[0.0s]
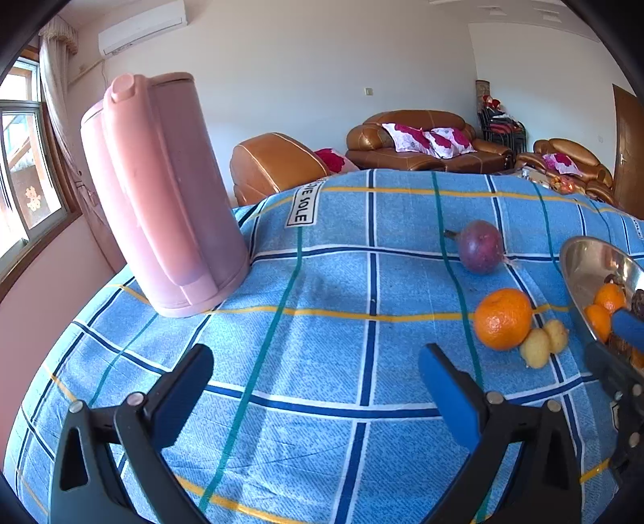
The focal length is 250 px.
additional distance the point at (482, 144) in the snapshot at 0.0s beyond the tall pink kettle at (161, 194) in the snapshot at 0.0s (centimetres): 221
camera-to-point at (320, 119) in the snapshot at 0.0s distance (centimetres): 208
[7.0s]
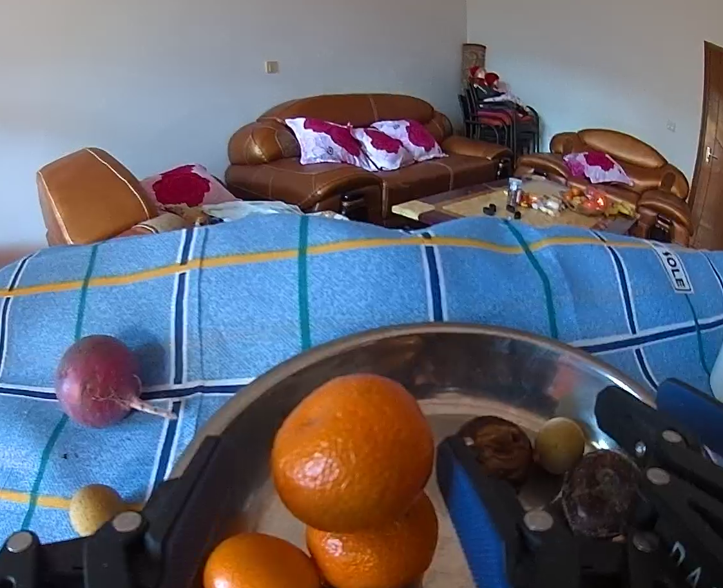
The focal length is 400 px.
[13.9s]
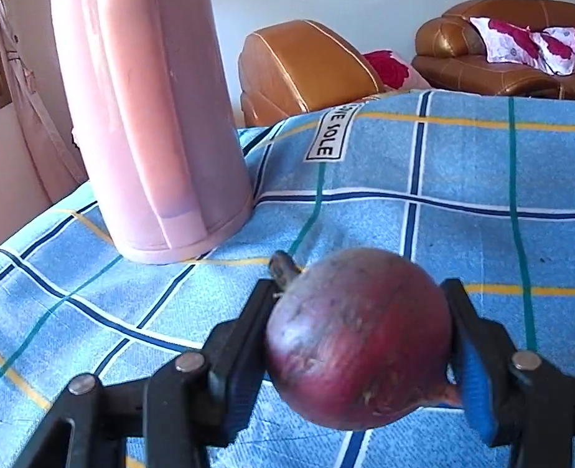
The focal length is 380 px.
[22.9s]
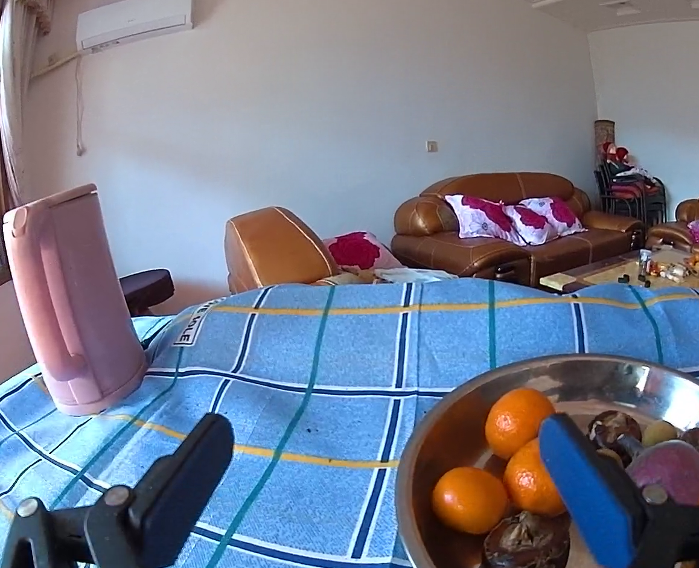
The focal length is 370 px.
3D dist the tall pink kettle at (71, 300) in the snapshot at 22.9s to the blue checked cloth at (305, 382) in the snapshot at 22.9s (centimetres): 25
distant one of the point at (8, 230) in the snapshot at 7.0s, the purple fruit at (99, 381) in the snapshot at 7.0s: point at (8, 230) in the snapshot at 7.0s
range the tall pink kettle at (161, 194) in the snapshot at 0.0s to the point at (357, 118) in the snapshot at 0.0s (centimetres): 271
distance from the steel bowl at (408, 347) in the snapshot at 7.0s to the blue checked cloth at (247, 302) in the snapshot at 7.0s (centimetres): 10
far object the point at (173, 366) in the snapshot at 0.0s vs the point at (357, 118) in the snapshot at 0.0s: point at (357, 118) in the snapshot at 0.0s
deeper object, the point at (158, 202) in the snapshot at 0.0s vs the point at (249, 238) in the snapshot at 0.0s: point at (249, 238) in the snapshot at 0.0s
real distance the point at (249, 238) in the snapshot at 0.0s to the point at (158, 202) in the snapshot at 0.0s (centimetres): 19
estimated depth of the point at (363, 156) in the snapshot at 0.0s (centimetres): 212
